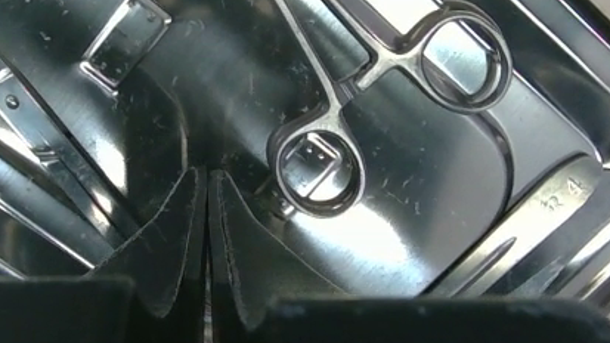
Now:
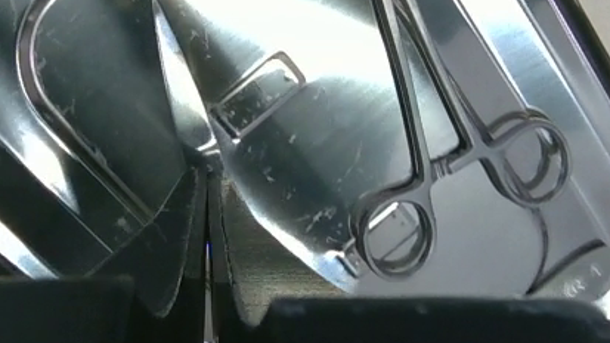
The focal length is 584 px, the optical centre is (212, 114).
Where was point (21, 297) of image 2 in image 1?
on the gripper
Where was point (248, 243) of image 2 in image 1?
on the gripper
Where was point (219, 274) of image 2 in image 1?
on the gripper
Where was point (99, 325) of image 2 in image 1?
on the gripper
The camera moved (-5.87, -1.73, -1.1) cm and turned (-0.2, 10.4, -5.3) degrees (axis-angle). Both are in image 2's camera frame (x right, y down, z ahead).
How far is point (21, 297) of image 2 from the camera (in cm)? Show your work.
In image 1: it moves with the camera, so can't triangulate
Depth ~ 3.3 cm
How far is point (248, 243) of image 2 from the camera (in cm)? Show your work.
In image 1: it moves with the camera, so can't triangulate
Depth ~ 9.4 cm
